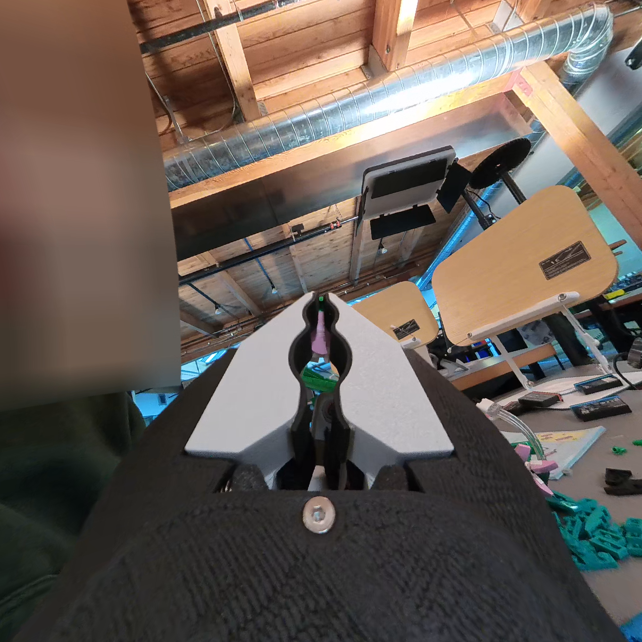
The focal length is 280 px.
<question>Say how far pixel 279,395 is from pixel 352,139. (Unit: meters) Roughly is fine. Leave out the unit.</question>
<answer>2.9</answer>
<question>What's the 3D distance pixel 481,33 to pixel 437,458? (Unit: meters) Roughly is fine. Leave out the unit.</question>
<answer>3.9</answer>
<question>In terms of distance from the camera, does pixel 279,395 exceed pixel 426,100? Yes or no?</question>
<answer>no</answer>
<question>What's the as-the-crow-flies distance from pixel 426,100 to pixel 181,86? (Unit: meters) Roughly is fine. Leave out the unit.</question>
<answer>1.9</answer>
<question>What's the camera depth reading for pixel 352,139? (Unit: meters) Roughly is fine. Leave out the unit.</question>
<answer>2.5</answer>
